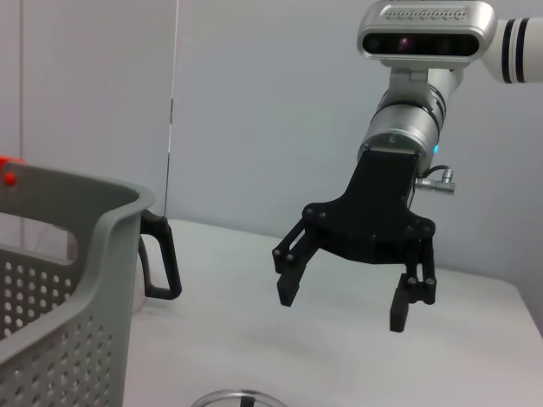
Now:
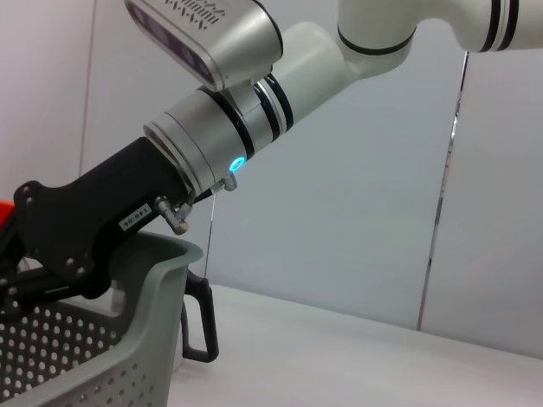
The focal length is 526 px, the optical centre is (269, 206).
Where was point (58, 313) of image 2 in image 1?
[8, 263]
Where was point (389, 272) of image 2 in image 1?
hidden
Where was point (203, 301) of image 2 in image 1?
[163, 240]
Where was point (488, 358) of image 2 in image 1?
[443, 279]
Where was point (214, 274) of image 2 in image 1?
[174, 210]
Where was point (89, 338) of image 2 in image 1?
[43, 287]
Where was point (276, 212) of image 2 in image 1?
[235, 144]
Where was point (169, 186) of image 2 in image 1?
moved
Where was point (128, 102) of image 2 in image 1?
[67, 30]
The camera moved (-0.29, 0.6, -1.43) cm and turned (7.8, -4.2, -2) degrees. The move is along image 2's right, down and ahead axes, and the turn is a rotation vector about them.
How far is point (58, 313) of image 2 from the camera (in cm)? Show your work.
In image 1: (8, 263)
Lens distortion: small
With the camera's turn undone = (8, 263) rotated by (-7.8, 4.2, 2) degrees = (46, 325)
Shift in x = 46 - 58 = -12 px
Pixels from centre = 46 - 269 = -223 px
Depth = (focal length * move right - pixels from centre * move ahead) / shift = (526 * (-0.29) - (-223) * (-1.43)) / (-12) = (-152.54 - 318.89) / (-12) = -471.43 / (-12) = 39.3 cm
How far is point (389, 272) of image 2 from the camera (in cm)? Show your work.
In image 1: hidden, so can't triangulate
Depth by eye ~ 87.2 cm
